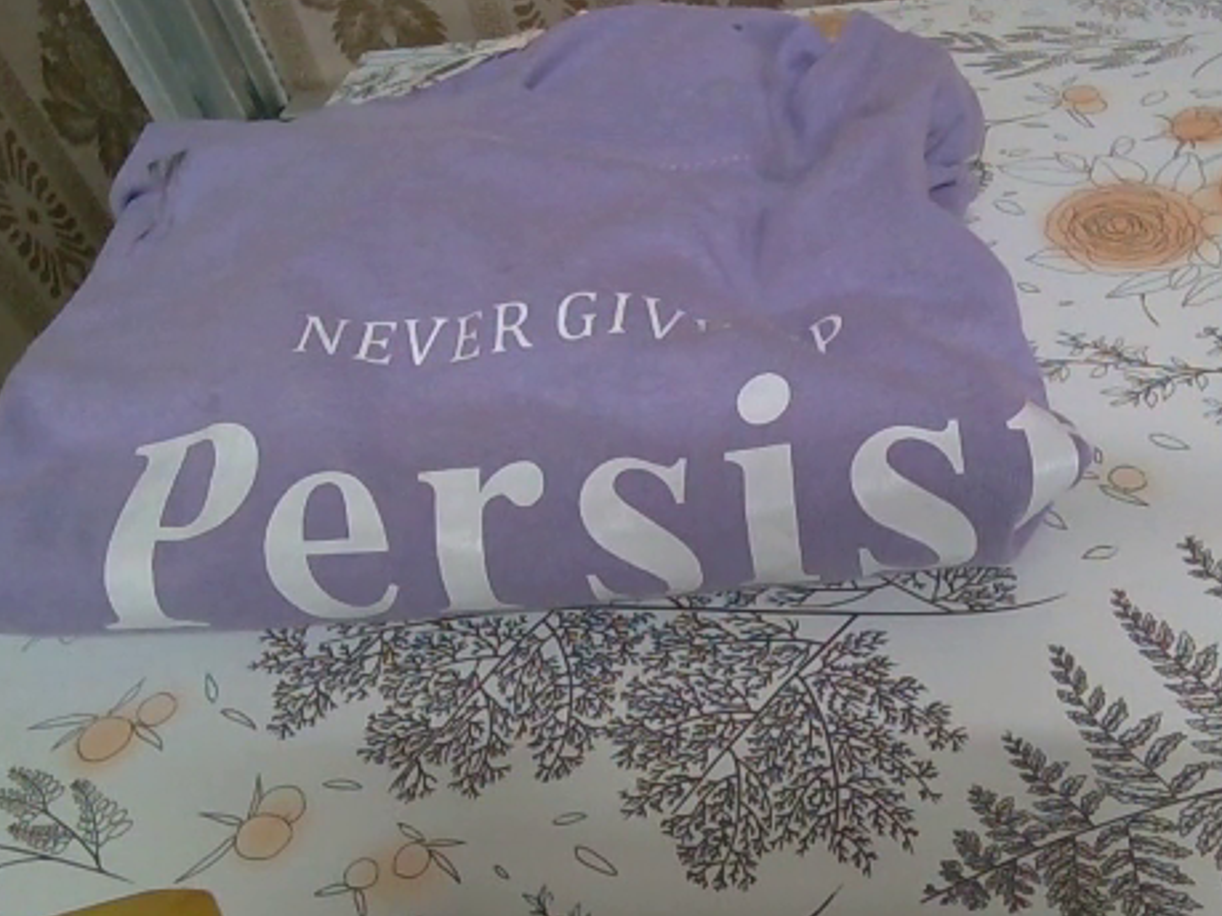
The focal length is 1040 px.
the t-shirt max extent	23 cm
estimated depth of the t-shirt	21 cm
est. distance the flowered table cover located at column 815, row 888 to the t-shirt located at column 626, row 310	11 cm
